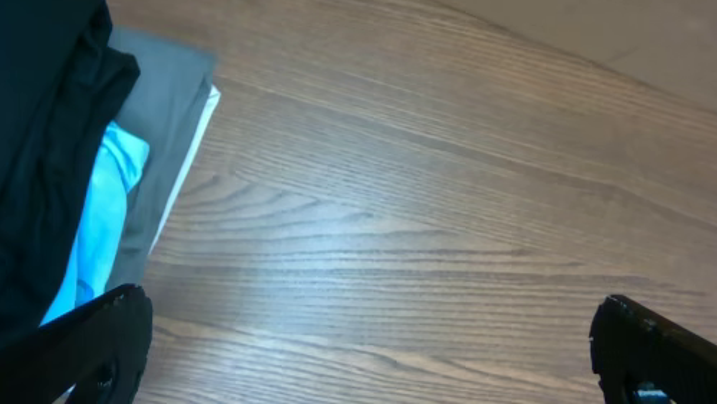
Question: Distance, please: fingertips to the black fabric near (23, 82).
Answer: 23.6 cm

